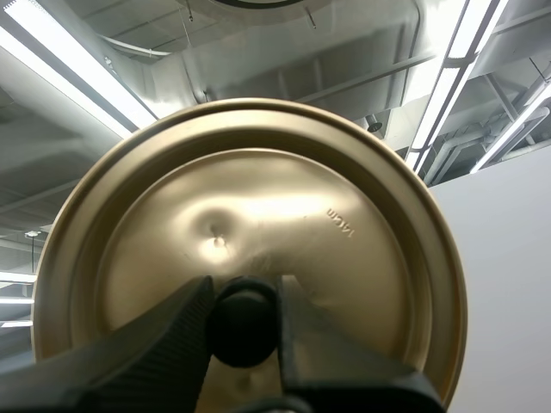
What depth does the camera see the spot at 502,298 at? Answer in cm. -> It's about 40.9 cm away.
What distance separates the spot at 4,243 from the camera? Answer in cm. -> It's 450.1 cm away.
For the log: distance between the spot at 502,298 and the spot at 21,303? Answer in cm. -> ~679.9 cm
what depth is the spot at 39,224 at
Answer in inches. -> 124.2 in from the camera.
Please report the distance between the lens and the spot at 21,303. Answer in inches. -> It's about 210.0 in away.
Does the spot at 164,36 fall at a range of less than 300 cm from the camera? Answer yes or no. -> Yes
